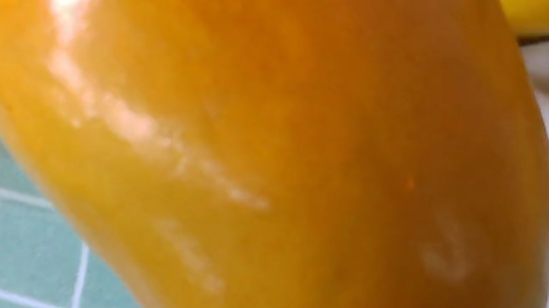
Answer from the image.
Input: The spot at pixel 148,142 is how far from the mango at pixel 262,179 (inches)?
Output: 0.4 in
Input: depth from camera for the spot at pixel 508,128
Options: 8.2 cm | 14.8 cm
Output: 8.2 cm
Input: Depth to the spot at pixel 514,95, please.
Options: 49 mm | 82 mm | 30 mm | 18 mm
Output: 82 mm
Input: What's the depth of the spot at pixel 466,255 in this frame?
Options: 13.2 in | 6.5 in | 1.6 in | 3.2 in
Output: 3.2 in
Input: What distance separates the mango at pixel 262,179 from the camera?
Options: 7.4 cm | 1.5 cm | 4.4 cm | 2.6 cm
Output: 7.4 cm
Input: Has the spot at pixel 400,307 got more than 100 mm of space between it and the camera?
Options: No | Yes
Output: No
